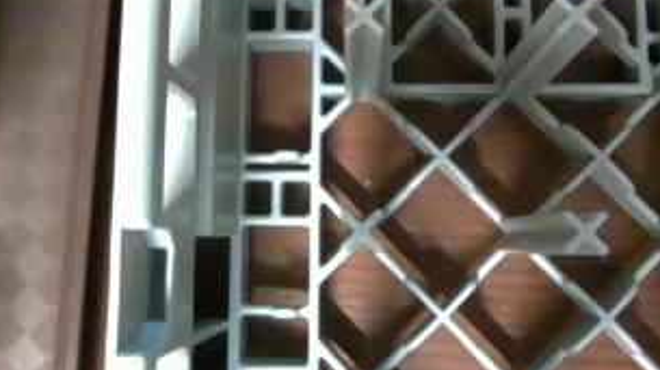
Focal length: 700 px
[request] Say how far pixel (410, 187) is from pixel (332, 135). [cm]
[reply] around 4.1cm
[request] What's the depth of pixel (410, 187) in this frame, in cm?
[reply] around 24.1cm
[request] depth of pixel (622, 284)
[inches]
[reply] around 9.5in
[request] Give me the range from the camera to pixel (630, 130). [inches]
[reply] around 10.1in
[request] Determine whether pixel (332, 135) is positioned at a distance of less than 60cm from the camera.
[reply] yes
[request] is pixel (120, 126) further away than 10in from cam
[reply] no
